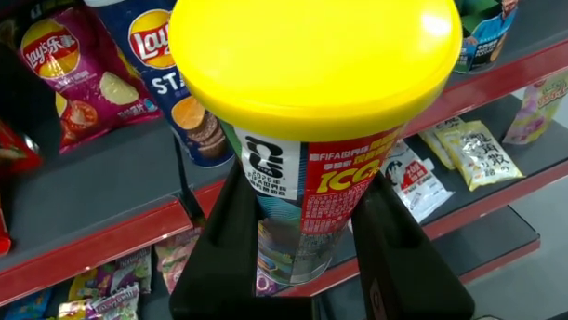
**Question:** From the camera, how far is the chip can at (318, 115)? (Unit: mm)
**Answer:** 52

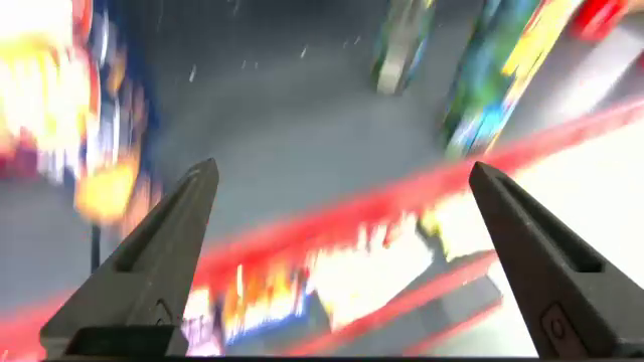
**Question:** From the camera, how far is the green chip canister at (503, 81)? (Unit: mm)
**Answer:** 308

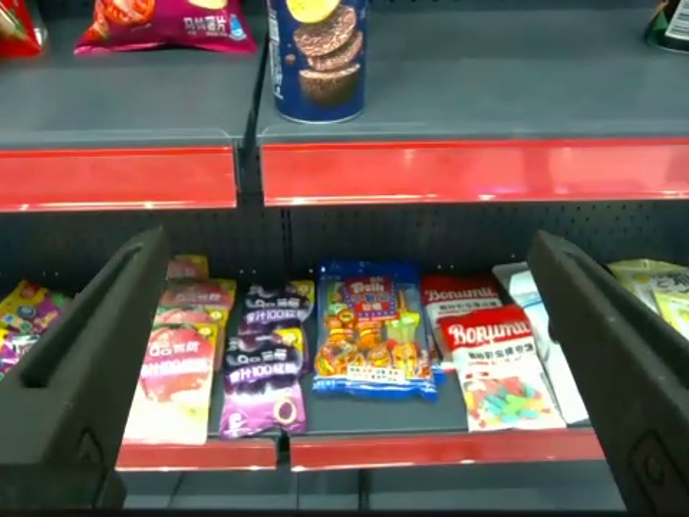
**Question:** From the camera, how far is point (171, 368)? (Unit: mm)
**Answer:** 611

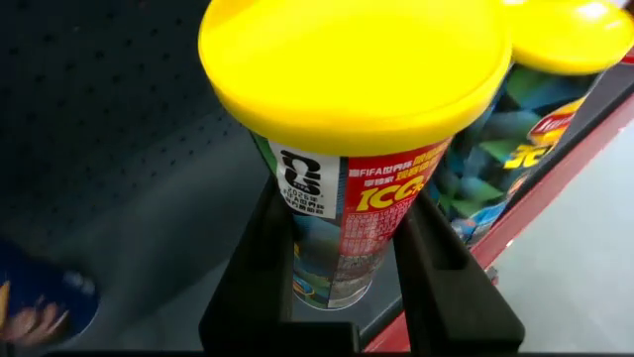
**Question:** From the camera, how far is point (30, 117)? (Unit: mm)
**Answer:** 294

